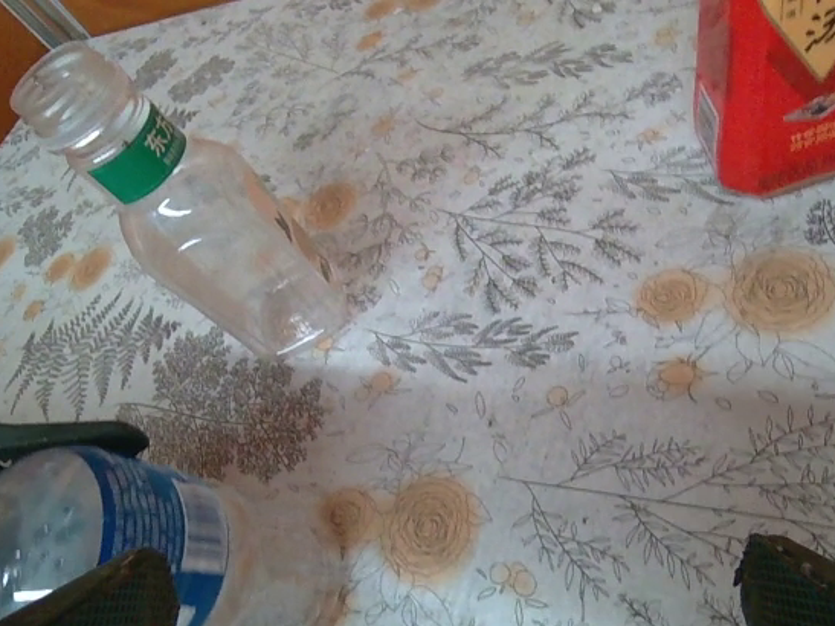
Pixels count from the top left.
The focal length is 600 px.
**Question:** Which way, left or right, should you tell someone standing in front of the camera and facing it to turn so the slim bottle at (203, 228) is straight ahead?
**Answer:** right

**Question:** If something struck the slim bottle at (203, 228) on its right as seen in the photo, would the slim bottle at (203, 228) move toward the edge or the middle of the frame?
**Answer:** the edge

